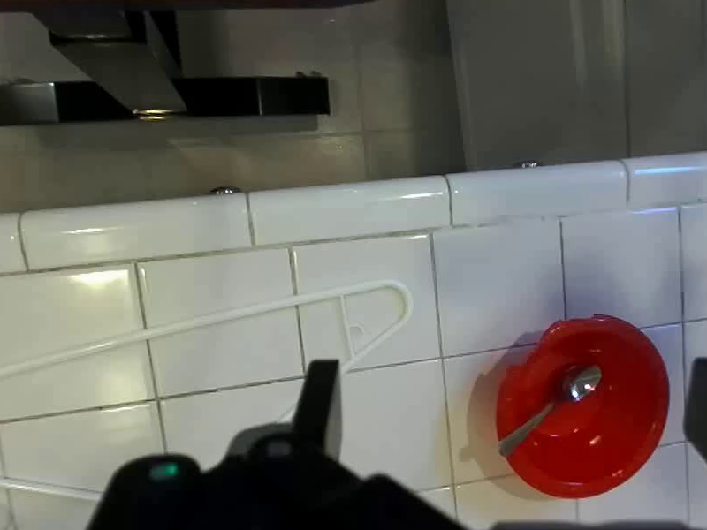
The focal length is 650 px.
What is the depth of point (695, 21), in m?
0.593
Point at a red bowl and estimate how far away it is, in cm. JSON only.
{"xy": [621, 432], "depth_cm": 54.2}
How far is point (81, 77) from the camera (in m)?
1.176
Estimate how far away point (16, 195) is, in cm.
119.8
